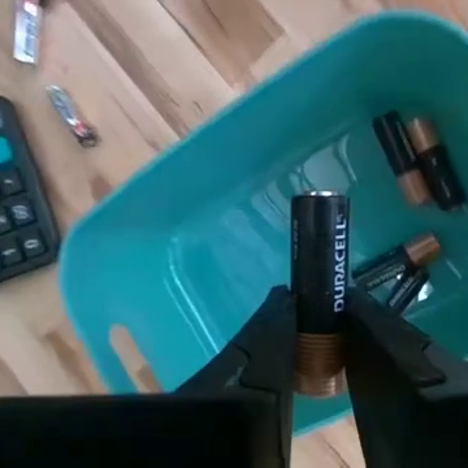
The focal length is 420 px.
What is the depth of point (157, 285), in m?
0.254
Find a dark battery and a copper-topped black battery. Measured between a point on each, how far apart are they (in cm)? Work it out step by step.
Dark battery: at (412, 254), depth ~ 22.4 cm
Copper-topped black battery: at (390, 129), depth ~ 21.3 cm
Gap in the image plane ~ 6.5 cm
Depth gap = 22.4 - 21.3 = 1.1 cm
Straight-line distance = sqrt(gap in the image plane**2 + depth gap**2) = sqrt(6.5**2 + 1.1**2) = 6.6 cm
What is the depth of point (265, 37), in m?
0.240
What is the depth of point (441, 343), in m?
0.207
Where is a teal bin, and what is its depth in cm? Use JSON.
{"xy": [176, 260], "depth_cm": 26.5}
